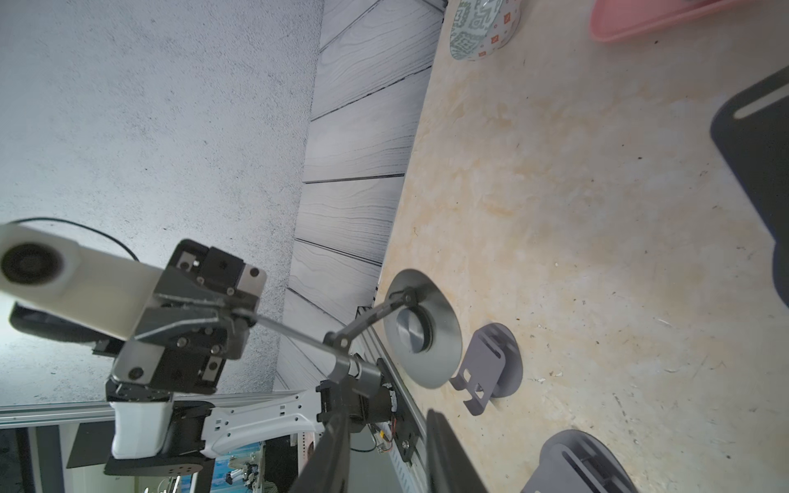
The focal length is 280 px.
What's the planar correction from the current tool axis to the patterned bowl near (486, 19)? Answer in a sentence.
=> The alignment correction needed for the patterned bowl near (486, 19) in the gripper frame is 12.2 centimeters to the right and 19.0 centimeters up.
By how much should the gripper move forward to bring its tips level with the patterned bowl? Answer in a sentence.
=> Counting only the direction the gripper points, the patterned bowl is ahead of the jaw tips by 38.9 centimeters.
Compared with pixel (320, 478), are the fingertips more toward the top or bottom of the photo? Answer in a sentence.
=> The fingertips are closer to the top edge than pixel (320, 478).
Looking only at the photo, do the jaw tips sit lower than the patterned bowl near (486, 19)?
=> Yes.
